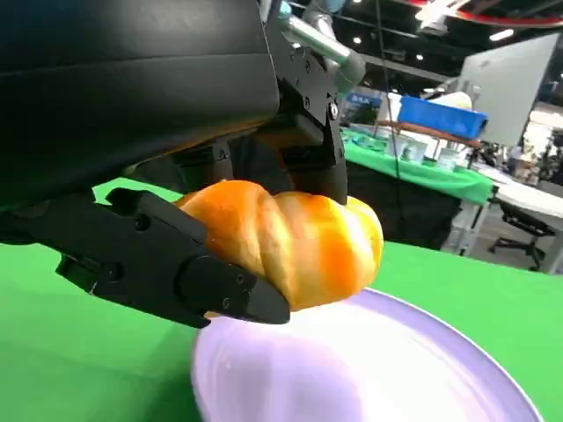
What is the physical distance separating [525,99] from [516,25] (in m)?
5.306

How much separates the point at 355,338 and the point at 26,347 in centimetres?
20.4

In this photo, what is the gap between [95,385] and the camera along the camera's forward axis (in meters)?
0.175

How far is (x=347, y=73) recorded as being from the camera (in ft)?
4.982

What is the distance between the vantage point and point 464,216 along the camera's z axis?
93.5 cm

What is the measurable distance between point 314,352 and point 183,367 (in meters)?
0.083

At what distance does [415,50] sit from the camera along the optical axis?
5.334 meters

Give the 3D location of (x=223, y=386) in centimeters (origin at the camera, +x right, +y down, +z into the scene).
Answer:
(-3.3, 9.0, 17.7)

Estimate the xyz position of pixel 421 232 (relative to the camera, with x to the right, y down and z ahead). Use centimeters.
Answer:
(37.3, 5.6, 95.4)

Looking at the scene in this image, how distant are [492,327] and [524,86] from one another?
3.699 feet

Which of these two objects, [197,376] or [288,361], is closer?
[197,376]

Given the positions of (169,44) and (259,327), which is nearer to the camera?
(169,44)

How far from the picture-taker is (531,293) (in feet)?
1.430

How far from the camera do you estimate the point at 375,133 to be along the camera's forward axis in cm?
129.5

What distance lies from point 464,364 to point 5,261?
0.341 meters

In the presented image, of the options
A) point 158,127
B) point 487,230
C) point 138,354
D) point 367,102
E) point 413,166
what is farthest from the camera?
point 367,102

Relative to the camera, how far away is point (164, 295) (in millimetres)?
87

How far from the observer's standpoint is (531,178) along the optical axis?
4.518 m

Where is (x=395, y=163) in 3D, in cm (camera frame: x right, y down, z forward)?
(28.5, -12.9, 90.6)

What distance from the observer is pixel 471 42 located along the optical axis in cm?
519.8

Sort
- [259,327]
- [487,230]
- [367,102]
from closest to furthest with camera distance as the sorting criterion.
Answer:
[259,327], [487,230], [367,102]

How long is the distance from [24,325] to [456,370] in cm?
27.5

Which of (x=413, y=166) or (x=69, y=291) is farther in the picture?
(x=413, y=166)
